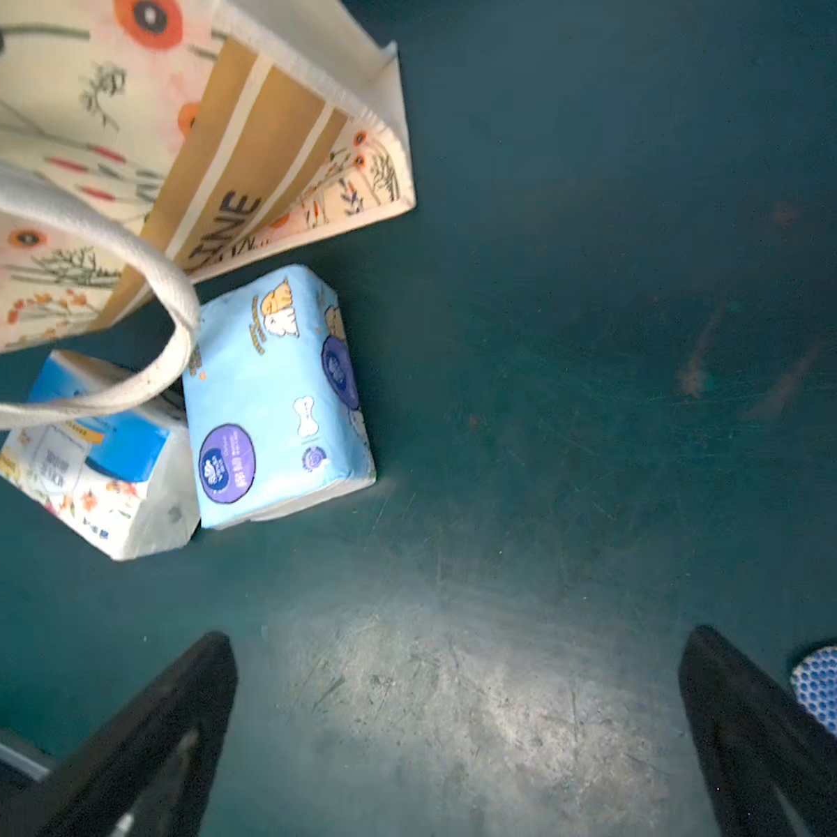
How should the jaws travel relative to themselves to get to the canvas bag at pixel (211,123)? Give it in centimeters.
=> Left 11.9 centimetres, up 9.9 centimetres, forward 20.5 centimetres.
whats the distance gripper tips -> the soft pale-blue pack at pixel (267,381)
Give it in centimeters.
=> 23.8 centimetres.
Which way should the end effector shift to line up with the tissue pack at pixel (104,469), left or right?
=> Left.
If the hand keeps moving straight where it points, how far until the fingertips are level with the tissue pack at pixel (104,469)? Give it in centimeters.
=> 18.6 centimetres.
